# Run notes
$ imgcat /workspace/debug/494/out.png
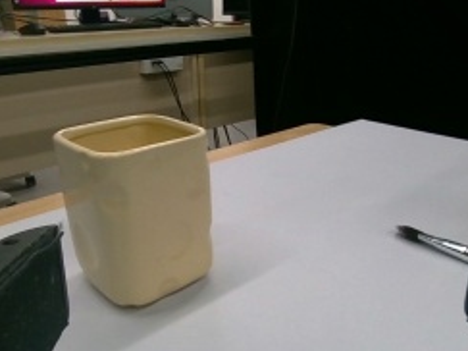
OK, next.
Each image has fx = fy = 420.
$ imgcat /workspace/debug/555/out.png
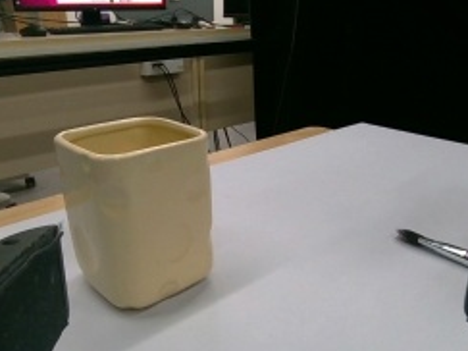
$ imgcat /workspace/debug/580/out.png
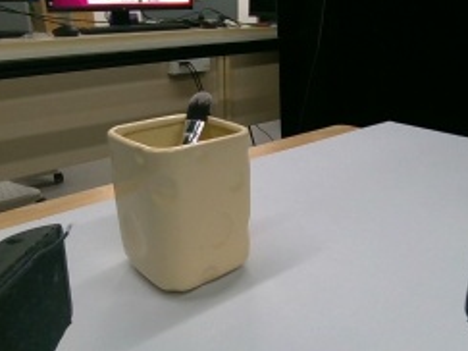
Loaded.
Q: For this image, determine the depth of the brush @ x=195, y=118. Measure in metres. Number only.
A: 0.322
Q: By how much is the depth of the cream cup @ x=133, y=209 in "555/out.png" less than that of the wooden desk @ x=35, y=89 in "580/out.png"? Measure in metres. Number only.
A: 1.093
